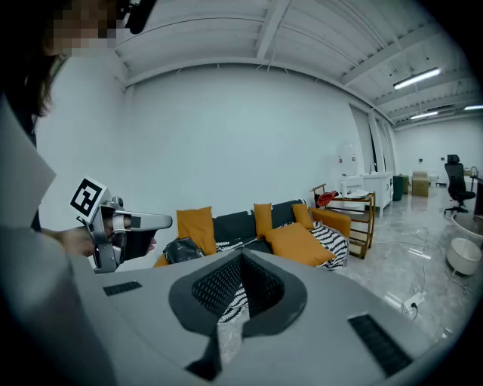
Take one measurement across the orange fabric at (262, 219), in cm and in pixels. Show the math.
Actual size ≈ 32.7 cm
Opposite edges: (262, 205), (263, 236)
Size in the image = sqrt((263 - 262)^2 + (236 - 205)^2) = 31 px
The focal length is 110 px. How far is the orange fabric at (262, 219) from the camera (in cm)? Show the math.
Distance from the camera = focal length * actual size / size in the image = 110 * 32.7 / 31 = 116.0 cm
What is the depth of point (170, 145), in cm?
113.5
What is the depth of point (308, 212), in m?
1.197
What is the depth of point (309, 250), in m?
0.677
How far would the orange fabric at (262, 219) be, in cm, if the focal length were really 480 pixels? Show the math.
Distance from the camera = focal length * actual size / size in the image = 480 * 32.7 / 31 = 506.3 cm
